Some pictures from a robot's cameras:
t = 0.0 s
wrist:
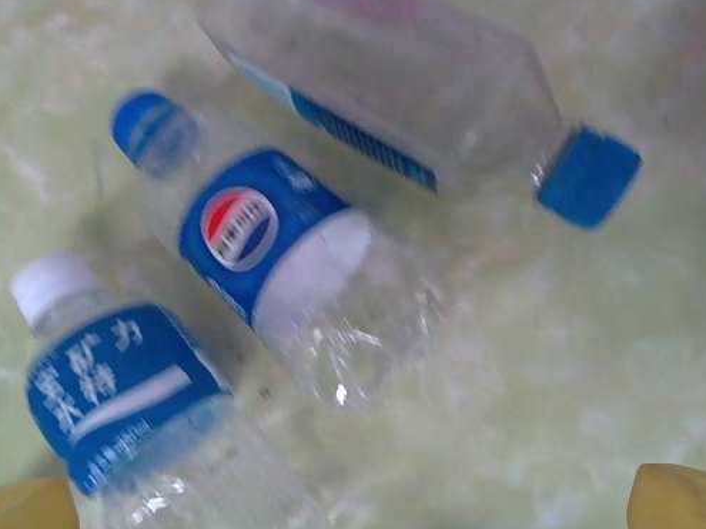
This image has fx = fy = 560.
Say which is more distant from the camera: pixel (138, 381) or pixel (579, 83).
pixel (579, 83)

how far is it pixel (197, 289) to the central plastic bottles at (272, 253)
approximately 8 centimetres

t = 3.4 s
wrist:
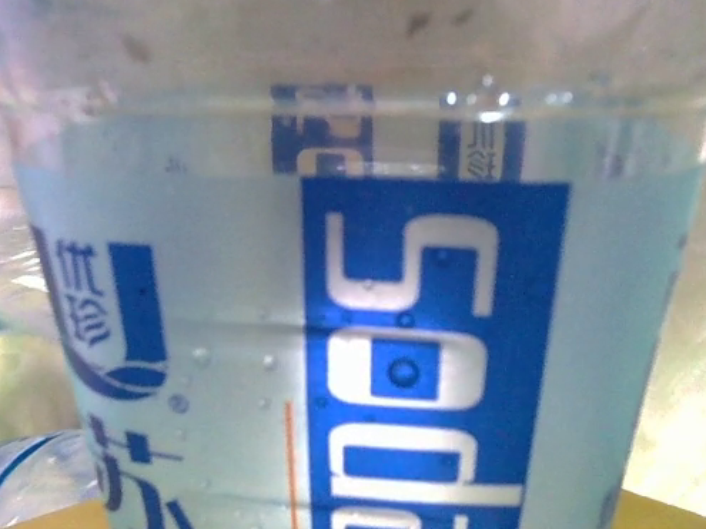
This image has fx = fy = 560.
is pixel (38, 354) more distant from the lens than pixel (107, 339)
yep

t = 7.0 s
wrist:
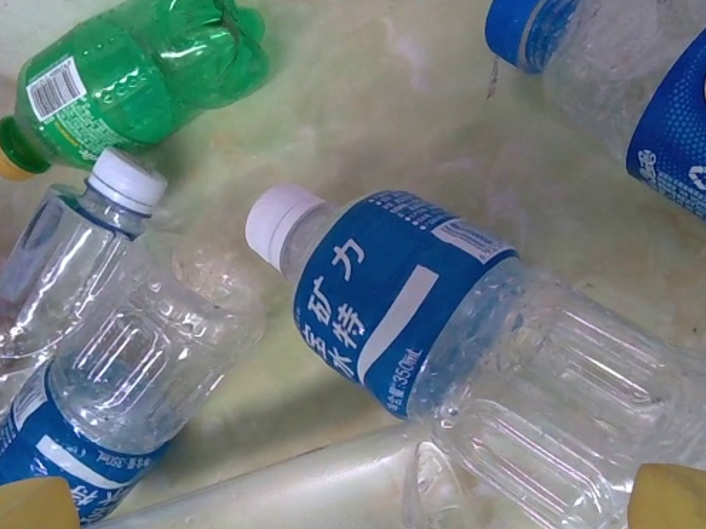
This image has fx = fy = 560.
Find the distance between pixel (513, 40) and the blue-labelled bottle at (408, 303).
approximately 10 centimetres

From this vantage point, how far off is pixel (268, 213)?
approximately 20 centimetres

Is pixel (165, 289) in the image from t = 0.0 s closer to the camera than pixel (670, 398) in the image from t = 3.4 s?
nope

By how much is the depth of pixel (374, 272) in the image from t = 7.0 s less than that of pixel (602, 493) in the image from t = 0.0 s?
4 centimetres

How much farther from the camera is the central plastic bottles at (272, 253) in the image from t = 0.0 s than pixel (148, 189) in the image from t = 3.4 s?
13 centimetres

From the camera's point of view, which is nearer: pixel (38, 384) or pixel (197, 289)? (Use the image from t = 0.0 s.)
pixel (38, 384)

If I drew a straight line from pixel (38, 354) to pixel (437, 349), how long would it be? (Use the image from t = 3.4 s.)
approximately 21 centimetres

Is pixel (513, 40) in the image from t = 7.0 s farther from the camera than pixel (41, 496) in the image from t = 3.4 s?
yep

